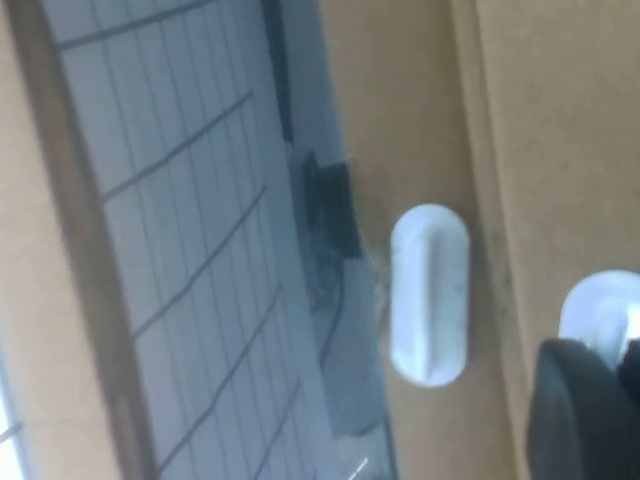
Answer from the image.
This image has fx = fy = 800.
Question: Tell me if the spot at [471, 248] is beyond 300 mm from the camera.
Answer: nope

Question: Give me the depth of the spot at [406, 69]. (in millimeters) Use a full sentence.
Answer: The camera sees the spot at [406, 69] at a depth of 162 mm.

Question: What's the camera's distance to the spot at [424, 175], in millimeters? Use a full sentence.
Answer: In camera coordinates, the spot at [424, 175] has a depth of 166 mm.

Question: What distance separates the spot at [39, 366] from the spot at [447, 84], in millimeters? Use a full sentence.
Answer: Between the spot at [39, 366] and the spot at [447, 84], the distance is 127 mm.

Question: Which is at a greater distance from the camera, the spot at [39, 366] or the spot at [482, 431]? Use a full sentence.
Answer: Looking at the spot at [39, 366] and the spot at [482, 431], the one further back is the spot at [39, 366].

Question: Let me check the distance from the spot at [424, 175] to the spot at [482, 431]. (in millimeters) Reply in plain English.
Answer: Straight-line distance, the spot at [424, 175] to the spot at [482, 431]: 57 mm.

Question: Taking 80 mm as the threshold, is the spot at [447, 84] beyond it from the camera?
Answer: yep

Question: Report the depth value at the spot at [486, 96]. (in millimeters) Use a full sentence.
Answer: Seen from the camera, the spot at [486, 96] lies at a depth of 155 mm.

